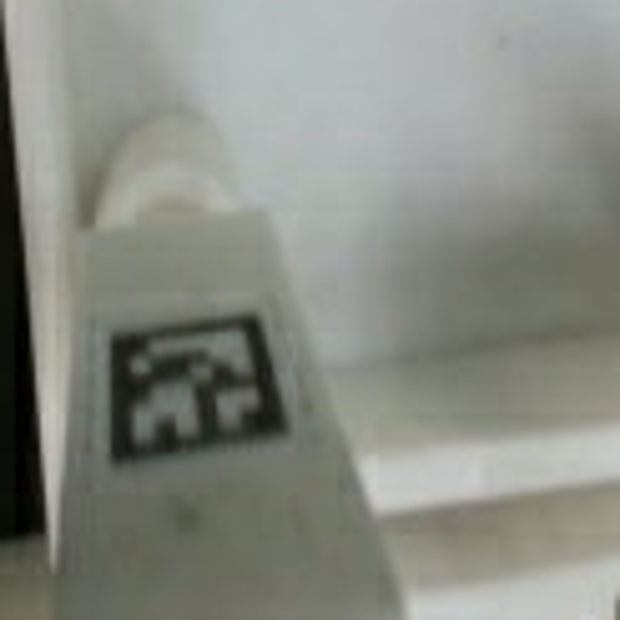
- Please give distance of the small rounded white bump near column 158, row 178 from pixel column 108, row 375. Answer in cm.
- 4.8 cm
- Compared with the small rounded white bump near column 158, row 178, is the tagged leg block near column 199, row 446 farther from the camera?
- no
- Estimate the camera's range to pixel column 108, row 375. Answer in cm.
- 9.8 cm
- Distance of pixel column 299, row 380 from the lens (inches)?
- 3.9 in
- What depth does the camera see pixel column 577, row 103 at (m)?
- 0.178 m
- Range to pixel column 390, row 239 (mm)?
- 177 mm
